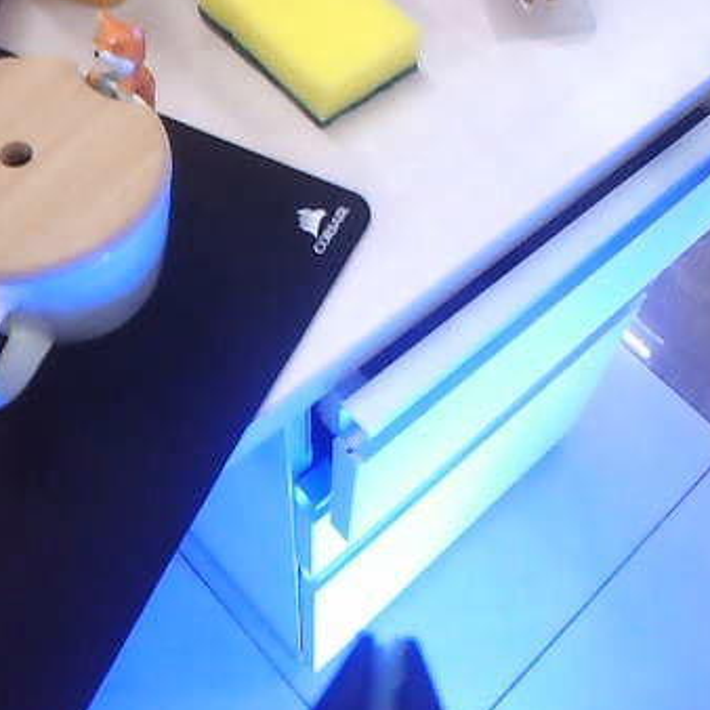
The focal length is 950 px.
| the cleaning sponge located at (309,22) left/right of gripper | Left |
| the lidded cup located at (17,196) side relative to gripper (left/right) | Left |
